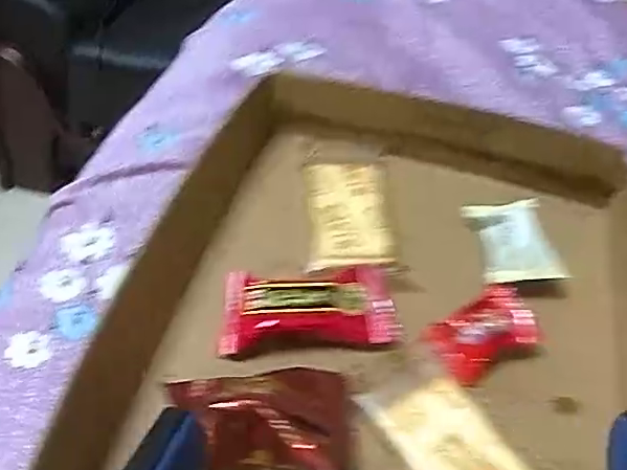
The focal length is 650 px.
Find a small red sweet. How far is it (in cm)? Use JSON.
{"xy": [480, 334], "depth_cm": 25.5}
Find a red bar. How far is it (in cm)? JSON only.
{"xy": [308, 309], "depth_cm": 24.4}
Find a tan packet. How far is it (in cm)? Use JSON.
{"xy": [348, 215], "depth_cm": 29.4}
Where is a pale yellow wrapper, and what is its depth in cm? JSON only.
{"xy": [462, 462], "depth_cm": 21.7}
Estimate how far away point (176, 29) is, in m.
1.091
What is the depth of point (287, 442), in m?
0.193
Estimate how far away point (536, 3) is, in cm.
53.6
